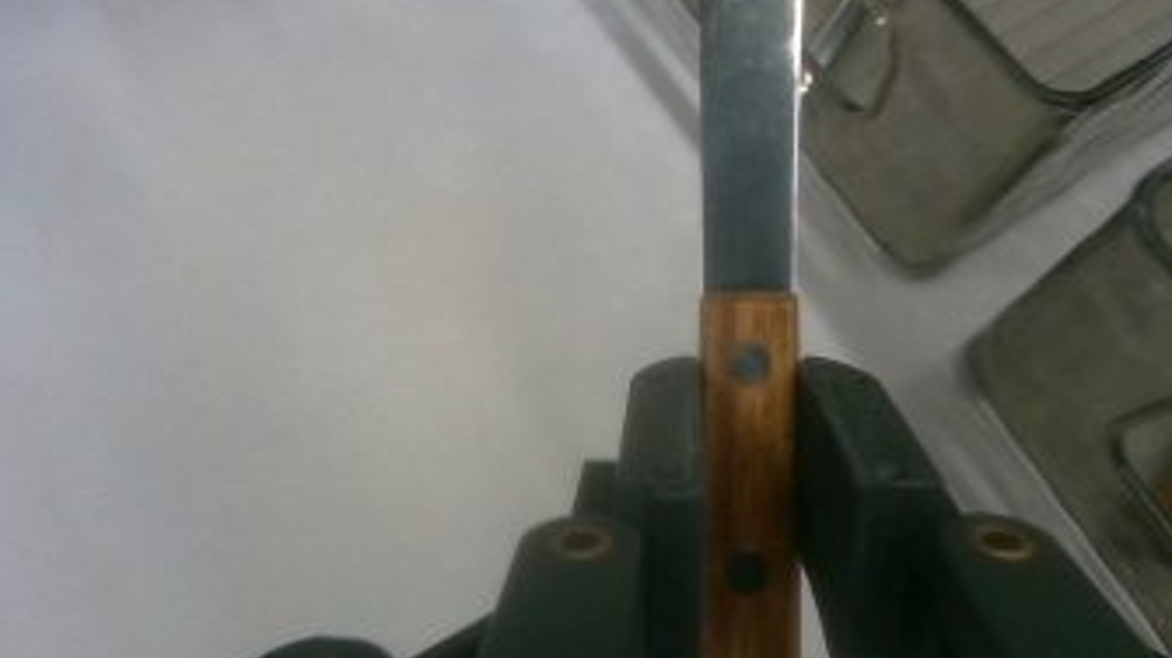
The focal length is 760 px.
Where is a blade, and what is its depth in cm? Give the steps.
Pixel: (750, 120)
Endpoints: (703, 117), (794, 120)
Size in pixels = sqrt((794 - 703)^2 + (120 - 117)^2) = 91 px
True size ≈ 1.1 cm
Depth = focal length * true size / size in pixels = 760 * 1.1 / 91 = 9.2 cm
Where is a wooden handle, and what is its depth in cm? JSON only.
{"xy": [746, 474], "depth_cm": 8.7}
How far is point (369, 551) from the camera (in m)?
0.174
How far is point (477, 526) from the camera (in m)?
0.178
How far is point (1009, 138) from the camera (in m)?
0.146
